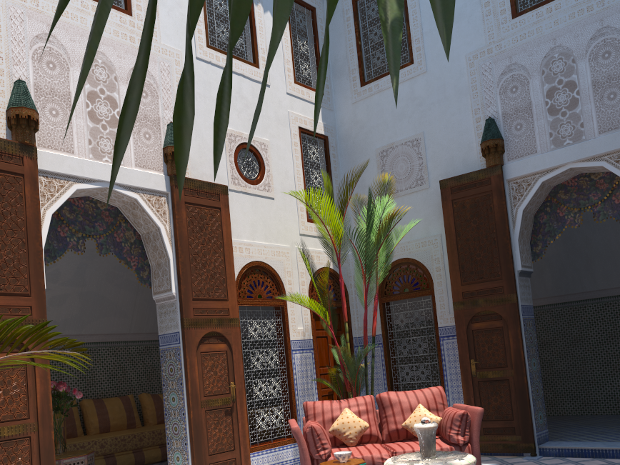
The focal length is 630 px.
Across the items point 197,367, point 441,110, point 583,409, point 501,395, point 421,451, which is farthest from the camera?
point 583,409

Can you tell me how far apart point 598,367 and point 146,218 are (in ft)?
17.4

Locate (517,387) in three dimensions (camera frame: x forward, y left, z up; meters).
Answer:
(5.21, -1.76, -1.31)

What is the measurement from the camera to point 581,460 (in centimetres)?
479

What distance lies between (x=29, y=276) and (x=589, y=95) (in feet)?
14.5

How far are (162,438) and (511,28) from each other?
201 inches

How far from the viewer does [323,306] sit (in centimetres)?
510

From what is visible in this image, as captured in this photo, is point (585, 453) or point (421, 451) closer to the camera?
point (421, 451)

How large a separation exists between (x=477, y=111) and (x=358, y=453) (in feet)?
10.9

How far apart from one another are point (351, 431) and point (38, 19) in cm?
359

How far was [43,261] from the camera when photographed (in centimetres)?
400

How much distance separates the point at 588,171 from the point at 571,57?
3.05ft

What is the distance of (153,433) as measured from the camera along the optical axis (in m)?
6.21

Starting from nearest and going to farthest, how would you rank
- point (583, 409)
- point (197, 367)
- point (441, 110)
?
point (197, 367), point (441, 110), point (583, 409)

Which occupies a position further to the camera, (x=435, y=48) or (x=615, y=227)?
(x=615, y=227)

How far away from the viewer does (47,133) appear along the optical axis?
4.32 m

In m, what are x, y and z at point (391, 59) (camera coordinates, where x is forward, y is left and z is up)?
(1.38, -0.17, 0.36)

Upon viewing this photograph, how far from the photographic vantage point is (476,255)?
559 centimetres

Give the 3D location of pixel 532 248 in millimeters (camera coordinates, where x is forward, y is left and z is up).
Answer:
(5659, -1990, -147)

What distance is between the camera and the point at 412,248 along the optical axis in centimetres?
614

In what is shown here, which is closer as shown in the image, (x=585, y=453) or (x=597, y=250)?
(x=585, y=453)

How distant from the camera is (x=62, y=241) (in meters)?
4.52

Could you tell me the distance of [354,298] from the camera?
21.4ft
